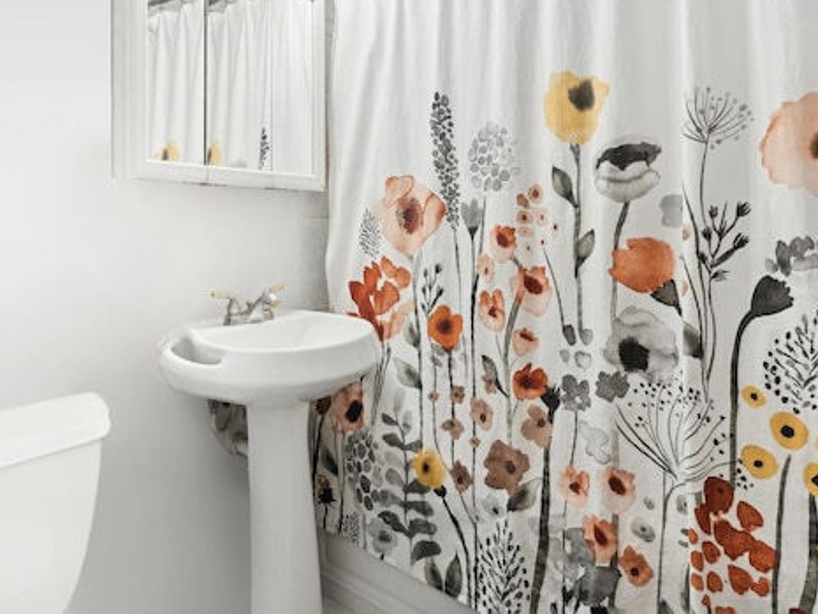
The depth at the sink basin near x=270, y=358 is 4.7 ft.
The depth at the point at x=238, y=7 is 6.0 ft.
The depth at the point at x=569, y=204 is 5.0 ft.
The depth at the point at x=43, y=143 is 4.9 ft.
The depth at the point at x=132, y=375 is 5.4 ft.
